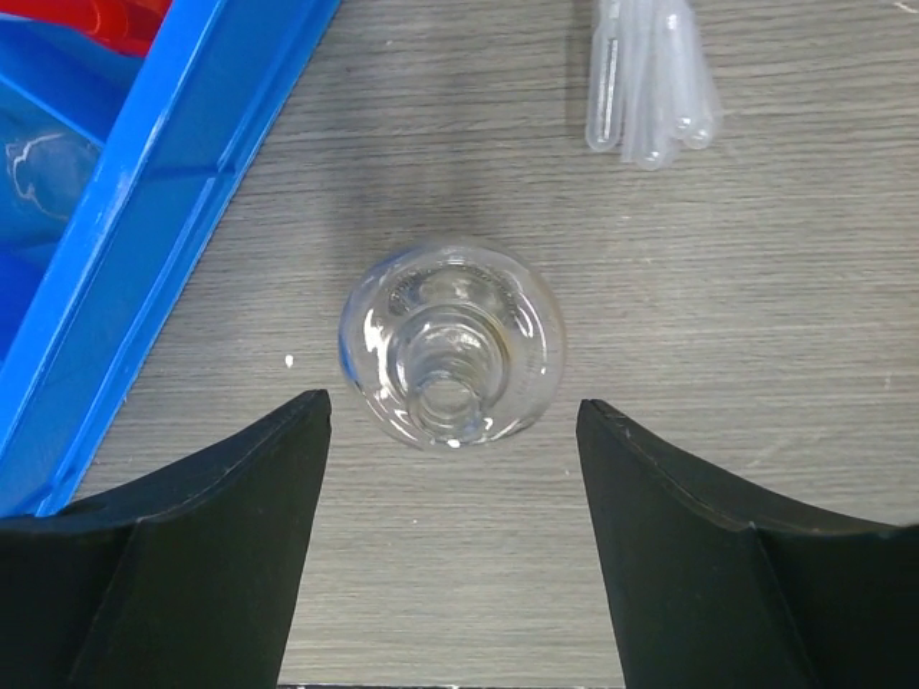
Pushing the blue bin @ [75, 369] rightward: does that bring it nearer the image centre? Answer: yes
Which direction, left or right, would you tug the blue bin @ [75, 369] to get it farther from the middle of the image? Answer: left
